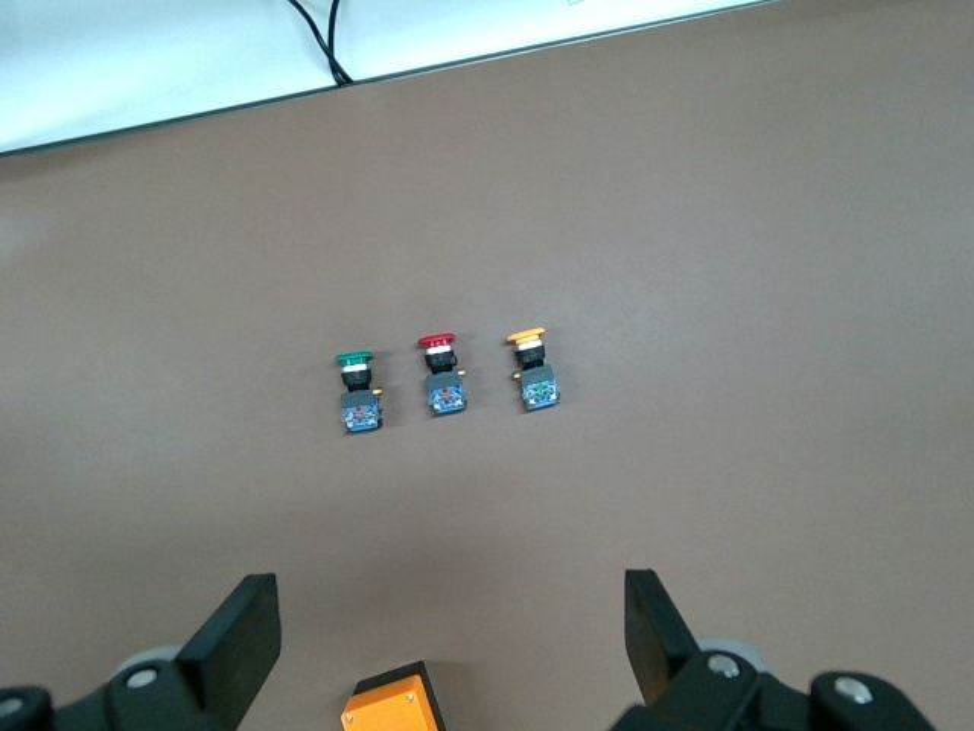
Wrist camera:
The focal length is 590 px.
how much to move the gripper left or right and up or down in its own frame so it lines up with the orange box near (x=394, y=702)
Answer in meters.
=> Move the gripper 0.073 meters to the left and 0.284 meters down.
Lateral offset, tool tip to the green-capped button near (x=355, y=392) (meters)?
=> Something like 0.118 meters to the left.
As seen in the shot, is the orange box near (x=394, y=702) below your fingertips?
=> Yes.
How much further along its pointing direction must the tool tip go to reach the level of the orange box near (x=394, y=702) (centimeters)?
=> 33.6 centimeters or so.
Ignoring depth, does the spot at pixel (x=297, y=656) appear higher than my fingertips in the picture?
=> No.
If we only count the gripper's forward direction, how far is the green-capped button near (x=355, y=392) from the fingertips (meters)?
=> Something like 0.418 meters.
